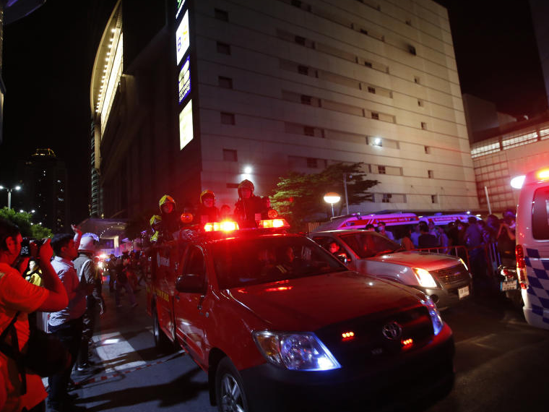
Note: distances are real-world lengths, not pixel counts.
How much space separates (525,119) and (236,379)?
66934 millimetres

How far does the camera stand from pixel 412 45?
42.1 meters

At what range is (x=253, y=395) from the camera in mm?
2130

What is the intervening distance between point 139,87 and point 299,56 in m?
23.3

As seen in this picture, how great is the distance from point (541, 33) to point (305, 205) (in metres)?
15.3

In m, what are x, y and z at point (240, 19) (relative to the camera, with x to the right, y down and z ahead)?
(-3.28, -17.55, 29.86)

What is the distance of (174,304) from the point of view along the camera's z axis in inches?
163

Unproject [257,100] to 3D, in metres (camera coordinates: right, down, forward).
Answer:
(-1.64, -9.92, 29.76)

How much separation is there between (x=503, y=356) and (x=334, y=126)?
32.0 metres

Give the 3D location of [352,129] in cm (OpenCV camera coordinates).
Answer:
(855, -842, 3509)

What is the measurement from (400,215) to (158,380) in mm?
9765

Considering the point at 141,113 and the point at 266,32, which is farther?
the point at 141,113

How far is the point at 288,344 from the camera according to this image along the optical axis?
2117 mm

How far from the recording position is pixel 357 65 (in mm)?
36435

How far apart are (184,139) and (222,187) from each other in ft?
21.9

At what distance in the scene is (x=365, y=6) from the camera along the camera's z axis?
3868cm

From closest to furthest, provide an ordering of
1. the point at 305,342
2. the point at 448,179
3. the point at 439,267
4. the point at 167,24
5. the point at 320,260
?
the point at 305,342, the point at 320,260, the point at 439,267, the point at 167,24, the point at 448,179

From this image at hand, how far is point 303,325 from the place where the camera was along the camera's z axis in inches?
84.5

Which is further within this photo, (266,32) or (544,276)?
(266,32)

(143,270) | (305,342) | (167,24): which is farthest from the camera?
(167,24)

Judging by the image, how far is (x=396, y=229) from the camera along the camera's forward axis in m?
11.9

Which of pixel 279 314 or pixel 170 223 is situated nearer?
pixel 279 314

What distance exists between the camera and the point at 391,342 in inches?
88.3
